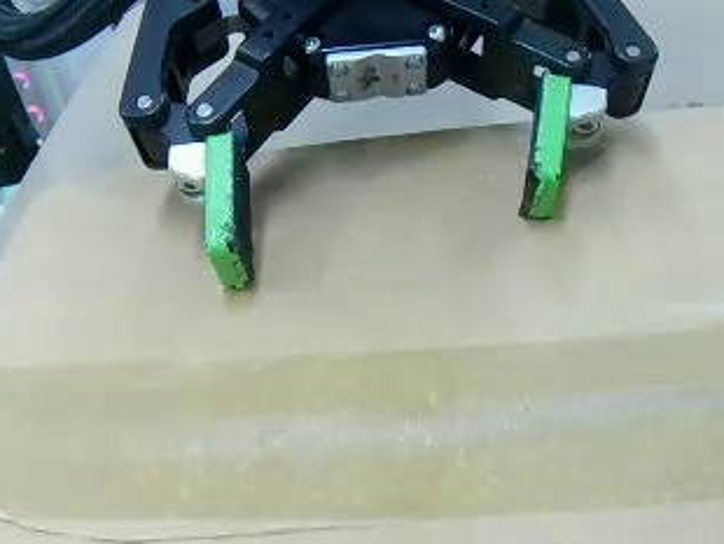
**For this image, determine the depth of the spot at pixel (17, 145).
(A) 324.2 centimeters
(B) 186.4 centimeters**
(B)

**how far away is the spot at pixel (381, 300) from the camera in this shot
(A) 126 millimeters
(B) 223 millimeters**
(B)

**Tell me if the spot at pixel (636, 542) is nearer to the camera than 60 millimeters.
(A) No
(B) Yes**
(A)

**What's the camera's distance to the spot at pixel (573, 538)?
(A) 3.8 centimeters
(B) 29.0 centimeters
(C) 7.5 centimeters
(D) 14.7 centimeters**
(D)

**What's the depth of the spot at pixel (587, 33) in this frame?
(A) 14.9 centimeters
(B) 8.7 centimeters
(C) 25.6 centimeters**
(C)

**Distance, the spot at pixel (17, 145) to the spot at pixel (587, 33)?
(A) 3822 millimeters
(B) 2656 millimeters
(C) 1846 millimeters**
(C)

